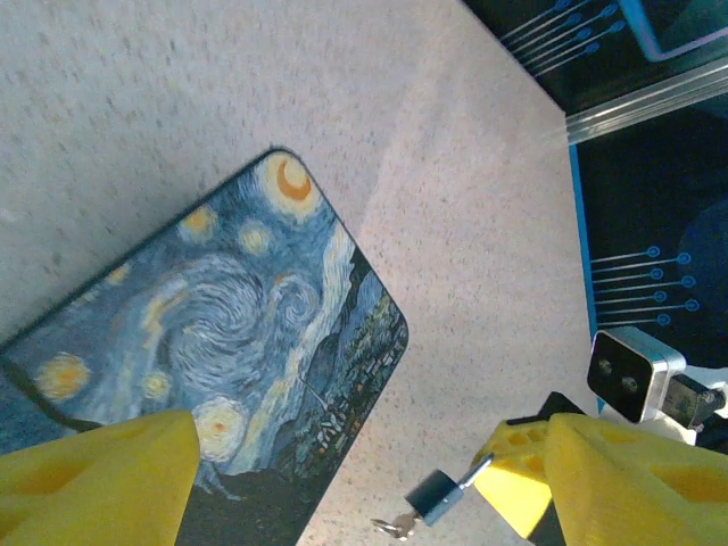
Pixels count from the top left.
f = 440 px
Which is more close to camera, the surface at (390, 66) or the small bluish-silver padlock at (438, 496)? the small bluish-silver padlock at (438, 496)
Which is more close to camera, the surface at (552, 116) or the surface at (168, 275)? the surface at (168, 275)
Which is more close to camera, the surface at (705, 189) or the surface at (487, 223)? the surface at (487, 223)
